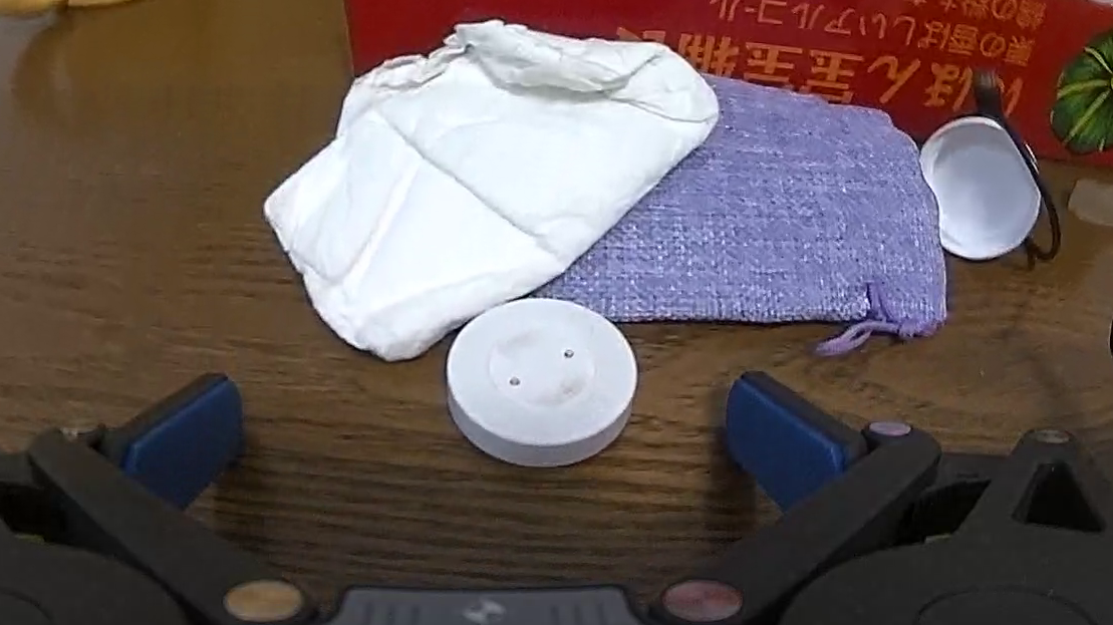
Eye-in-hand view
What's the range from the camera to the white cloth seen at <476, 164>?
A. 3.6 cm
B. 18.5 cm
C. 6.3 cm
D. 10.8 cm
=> B.
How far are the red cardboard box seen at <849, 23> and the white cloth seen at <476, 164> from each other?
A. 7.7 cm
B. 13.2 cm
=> B.
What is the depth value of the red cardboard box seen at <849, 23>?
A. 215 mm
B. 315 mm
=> A.
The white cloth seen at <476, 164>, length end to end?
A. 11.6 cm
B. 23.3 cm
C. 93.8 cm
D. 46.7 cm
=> A.
